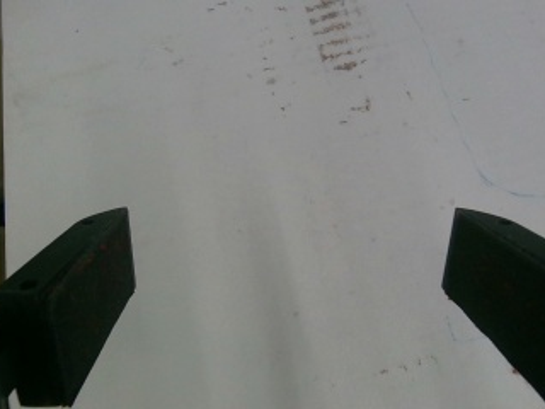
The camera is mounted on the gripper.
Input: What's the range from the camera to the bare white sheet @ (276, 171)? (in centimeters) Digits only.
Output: 23.8
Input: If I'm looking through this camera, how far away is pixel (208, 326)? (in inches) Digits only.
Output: 8.2
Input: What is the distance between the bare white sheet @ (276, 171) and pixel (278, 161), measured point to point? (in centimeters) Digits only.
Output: 0.7
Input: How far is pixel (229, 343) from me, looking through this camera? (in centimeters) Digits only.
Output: 20.7
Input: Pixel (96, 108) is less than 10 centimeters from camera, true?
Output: no
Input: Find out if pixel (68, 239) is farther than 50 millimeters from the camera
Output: yes
